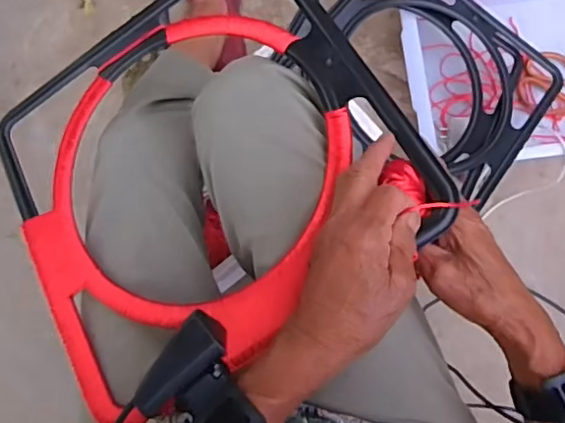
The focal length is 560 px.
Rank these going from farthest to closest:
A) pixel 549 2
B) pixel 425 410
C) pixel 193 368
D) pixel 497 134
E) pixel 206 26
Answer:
pixel 549 2 → pixel 497 134 → pixel 206 26 → pixel 425 410 → pixel 193 368

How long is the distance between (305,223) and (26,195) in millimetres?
271

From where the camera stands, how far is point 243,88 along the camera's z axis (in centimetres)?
44.1

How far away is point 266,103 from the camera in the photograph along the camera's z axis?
439 mm

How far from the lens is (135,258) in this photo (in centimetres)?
48.4

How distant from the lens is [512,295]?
0.390 metres

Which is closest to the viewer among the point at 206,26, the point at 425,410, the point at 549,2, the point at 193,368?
the point at 193,368

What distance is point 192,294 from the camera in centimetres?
49.6

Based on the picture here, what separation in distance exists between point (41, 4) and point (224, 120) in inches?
27.22

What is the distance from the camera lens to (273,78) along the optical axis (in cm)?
45.1

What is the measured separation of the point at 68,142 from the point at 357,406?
33.7 cm

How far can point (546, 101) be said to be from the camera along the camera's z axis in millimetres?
813

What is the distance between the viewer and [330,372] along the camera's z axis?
0.358 m

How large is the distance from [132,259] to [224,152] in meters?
0.128

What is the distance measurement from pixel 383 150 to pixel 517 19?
648mm

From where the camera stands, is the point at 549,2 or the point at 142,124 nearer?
the point at 142,124

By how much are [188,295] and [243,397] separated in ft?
0.523

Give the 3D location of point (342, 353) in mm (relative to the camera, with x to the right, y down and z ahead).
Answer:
(38, 89, 356)

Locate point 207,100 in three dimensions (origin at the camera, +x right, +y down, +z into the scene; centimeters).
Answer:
(-6.1, -9.1, 45.2)

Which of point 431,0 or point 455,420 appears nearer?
point 455,420

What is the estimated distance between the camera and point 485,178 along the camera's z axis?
774 mm

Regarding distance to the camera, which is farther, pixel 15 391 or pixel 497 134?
pixel 15 391

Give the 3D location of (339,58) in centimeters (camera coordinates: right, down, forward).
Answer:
(4.7, -12.5, 45.2)
